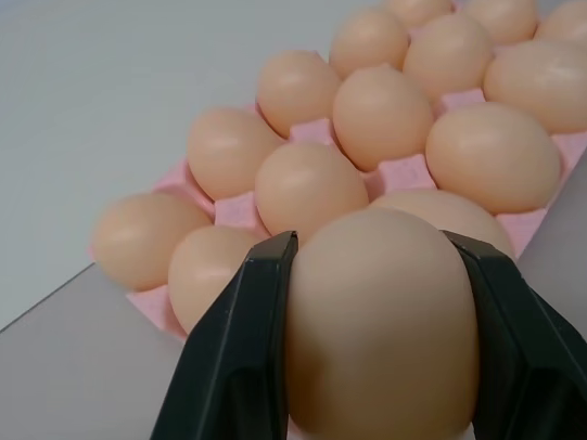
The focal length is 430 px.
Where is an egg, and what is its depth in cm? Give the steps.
Pixel: (137, 233)
Edge pixels: (110, 278), (174, 195)
Span in pixels = √((174 − 110)² + (278 − 195)²) = 105 px
Physical span ≈ 3.9 cm
Distance from the camera = focal length × physical span / span in pixels = 430 × 3.9 / 105 = 16.0 cm
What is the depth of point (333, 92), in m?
0.186
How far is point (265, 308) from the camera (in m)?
0.067
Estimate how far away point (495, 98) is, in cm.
17.4
